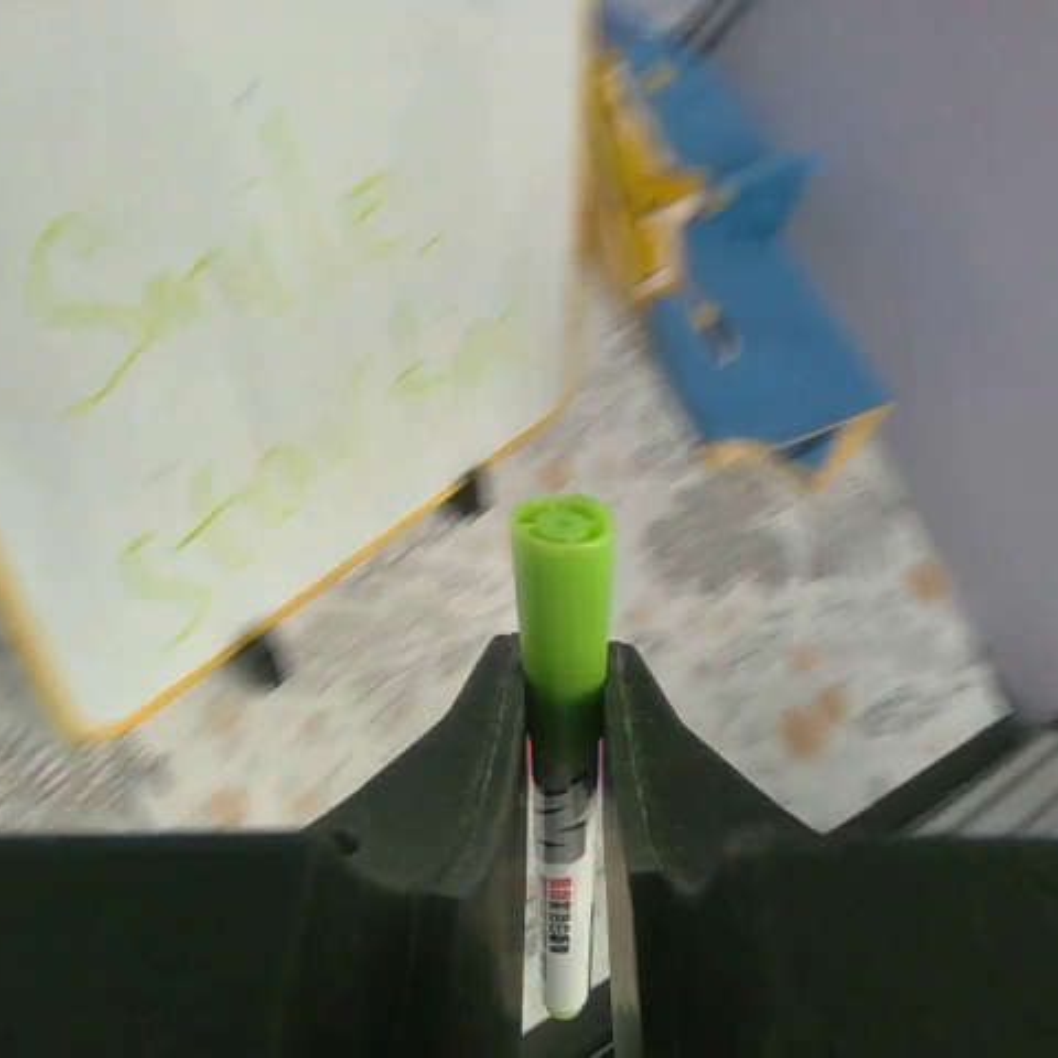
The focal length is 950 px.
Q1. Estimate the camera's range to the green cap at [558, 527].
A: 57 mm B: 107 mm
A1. B

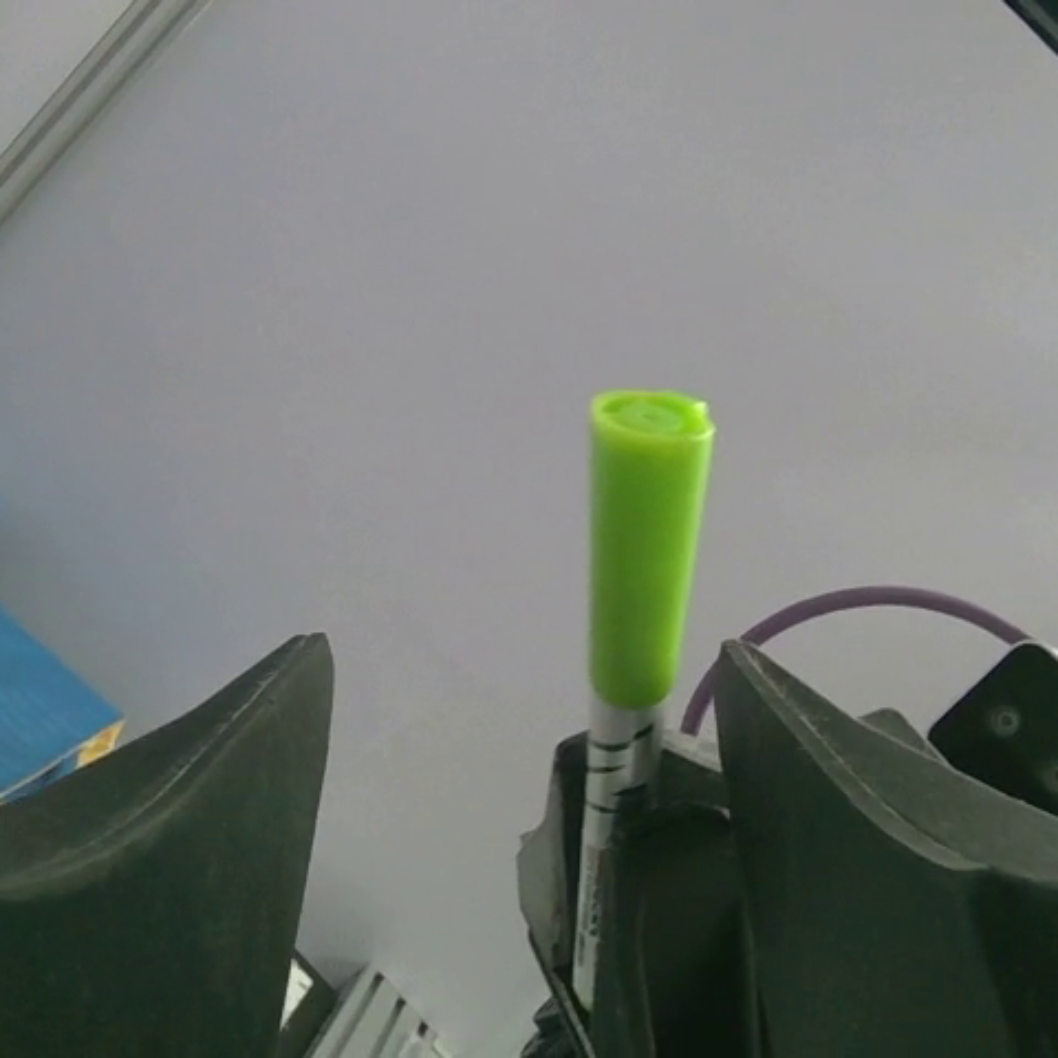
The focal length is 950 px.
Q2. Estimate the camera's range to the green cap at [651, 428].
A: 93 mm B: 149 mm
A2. A

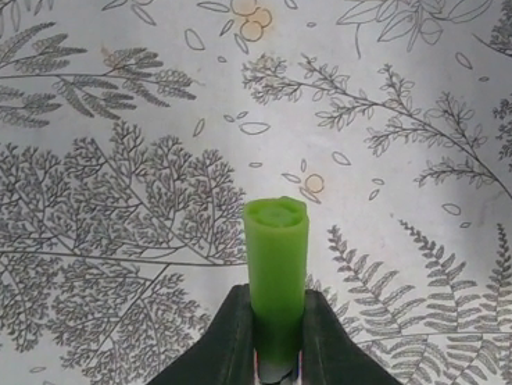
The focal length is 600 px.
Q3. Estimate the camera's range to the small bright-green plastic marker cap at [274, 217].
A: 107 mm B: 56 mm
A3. A

